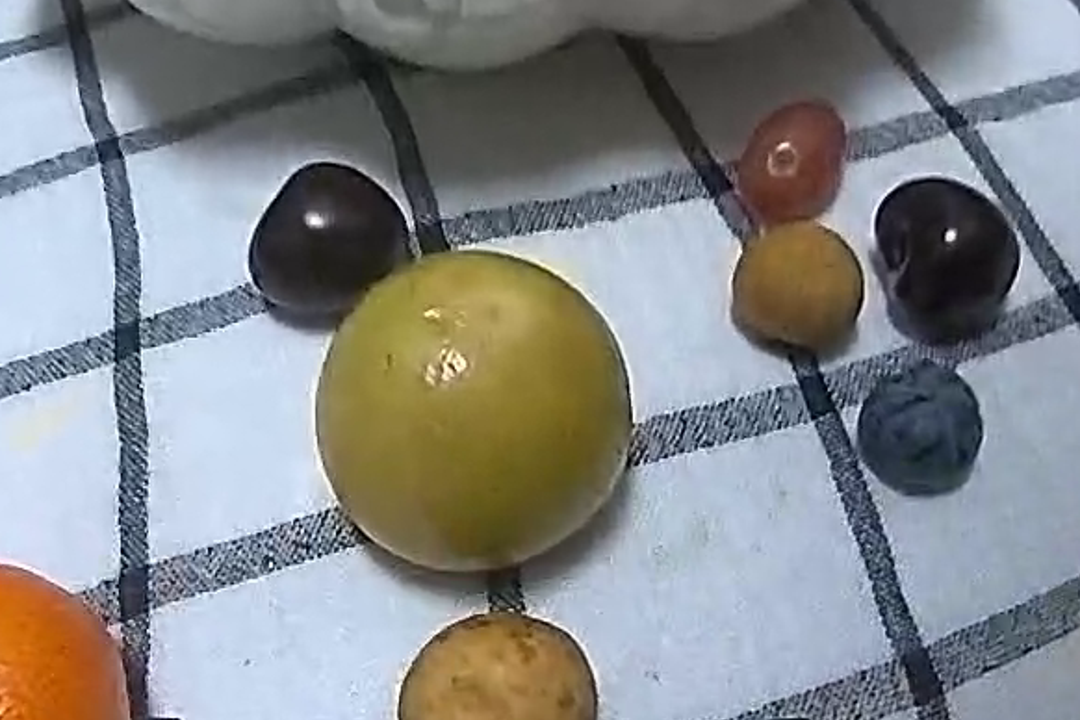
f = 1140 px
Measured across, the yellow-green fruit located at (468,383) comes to 4.5cm.
